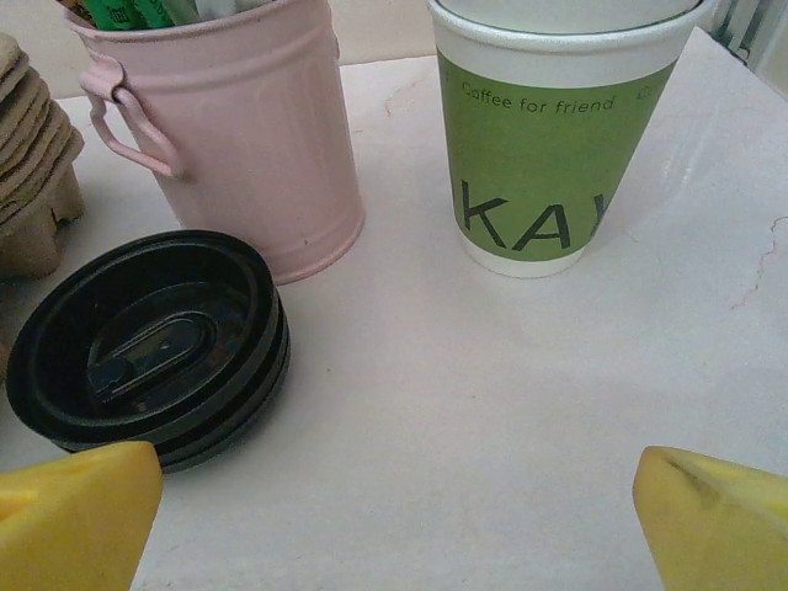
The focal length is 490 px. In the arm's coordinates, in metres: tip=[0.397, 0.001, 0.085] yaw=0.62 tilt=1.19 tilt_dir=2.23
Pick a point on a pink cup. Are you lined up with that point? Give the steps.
Pink cup: pixel (230, 101)
Going straight down, the gripper lands at: (415, 560)
Offset right in the image ≈ -0.055 m
Offset up in the image ≈ 0.118 m
Image right, in the arm's axes = (cos(yaw), sin(yaw)) = (cos(0.62), sin(0.62)) = (0.814, 0.581)
Image up, in the arm's axes = (-sin(yaw), cos(yaw)) = (-0.581, 0.814)
Move = offset right × image right + offset up × image up = -0.055 × (0.814, 0.581) + 0.118 × (-0.581, 0.814) = (-0.113, 0.064) m
Target = tip + move = (0.397, 0.001) + (-0.113, 0.064) = (0.284, 0.065) m
Distance to move = √((-0.113)² + 0.064²) = 0.130 m
Lined up (within 0.02 m)? 0.130 ≥ 0.02, so no
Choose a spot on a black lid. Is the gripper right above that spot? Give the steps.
Black lid: pixel (160, 345)
Going straight down, the gripper lands at: (415, 560)
Offset right in the image ≈ -0.092 m
Offset up in the image ≈ 0.067 m
Image right, in the arm's axes = (cos(yaw), sin(yaw)) = (cos(0.62), sin(0.62)) = (0.814, 0.581)
Image up, in the arm's axes = (-sin(yaw), cos(yaw)) = (-0.581, 0.814)
Move = offset right × image right + offset up × image up = -0.092 × (0.814, 0.581) + 0.067 × (-0.581, 0.814) = (-0.114, 0.001) m
Target = tip + move = (0.397, 0.001) + (-0.114, 0.001) = (0.283, 0.002) m
Distance to move = √((-0.114)² + 0.001²) = 0.114 m
Lined up (within 0.02 m)? 0.114 ≥ 0.02, so no
